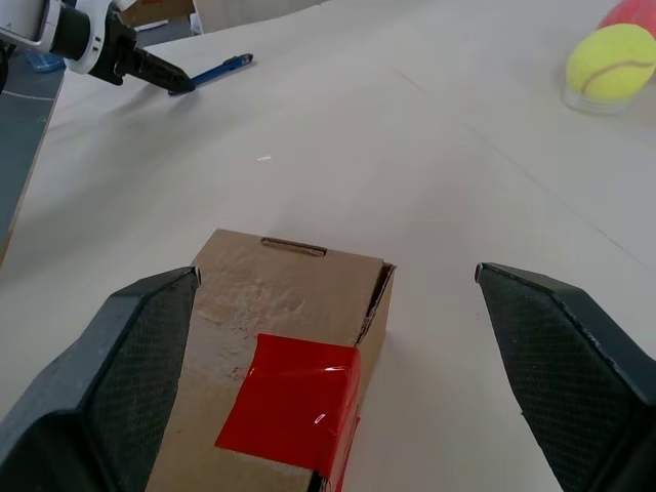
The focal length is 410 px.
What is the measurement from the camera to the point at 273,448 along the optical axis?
0.405ft

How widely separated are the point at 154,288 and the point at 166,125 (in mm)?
401

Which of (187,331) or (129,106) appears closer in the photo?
(187,331)

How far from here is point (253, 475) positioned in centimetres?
12.0

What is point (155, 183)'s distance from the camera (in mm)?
357

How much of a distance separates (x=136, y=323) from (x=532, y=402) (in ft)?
0.245

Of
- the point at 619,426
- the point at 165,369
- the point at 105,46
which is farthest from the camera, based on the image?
the point at 105,46

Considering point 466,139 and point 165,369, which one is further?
point 466,139

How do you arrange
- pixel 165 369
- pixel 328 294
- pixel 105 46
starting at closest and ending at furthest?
pixel 165 369 < pixel 328 294 < pixel 105 46

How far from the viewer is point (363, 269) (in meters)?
0.172

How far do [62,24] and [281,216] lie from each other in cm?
26.0

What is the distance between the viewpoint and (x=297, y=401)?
13.2cm

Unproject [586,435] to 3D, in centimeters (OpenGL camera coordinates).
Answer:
(4.2, -3.0, -6.4)

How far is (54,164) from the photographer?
408mm

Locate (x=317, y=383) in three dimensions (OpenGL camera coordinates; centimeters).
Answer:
(-0.2, -4.6, -13.6)

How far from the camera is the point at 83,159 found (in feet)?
1.334

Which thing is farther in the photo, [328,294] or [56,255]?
[56,255]

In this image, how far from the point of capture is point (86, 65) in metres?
0.372

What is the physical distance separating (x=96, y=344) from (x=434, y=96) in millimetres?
407

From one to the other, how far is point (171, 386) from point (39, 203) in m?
0.365

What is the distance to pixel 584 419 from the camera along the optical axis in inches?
2.52

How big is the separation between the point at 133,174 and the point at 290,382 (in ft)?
1.006

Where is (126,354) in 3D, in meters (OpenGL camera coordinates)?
(-0.031, -0.017, -0.064)
